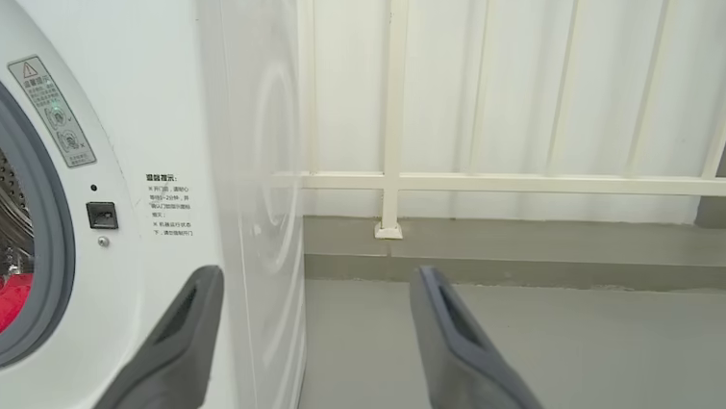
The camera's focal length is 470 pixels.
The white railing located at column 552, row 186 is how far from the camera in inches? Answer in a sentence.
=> The distance between the lens and the white railing located at column 552, row 186 is 52.1 inches.
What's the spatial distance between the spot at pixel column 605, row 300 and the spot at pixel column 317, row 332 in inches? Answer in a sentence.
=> distance from the spot at pixel column 605, row 300 to the spot at pixel column 317, row 332 is roughly 27.8 inches
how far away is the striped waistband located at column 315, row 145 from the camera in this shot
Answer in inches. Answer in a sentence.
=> The camera can't see the striped waistband from here.
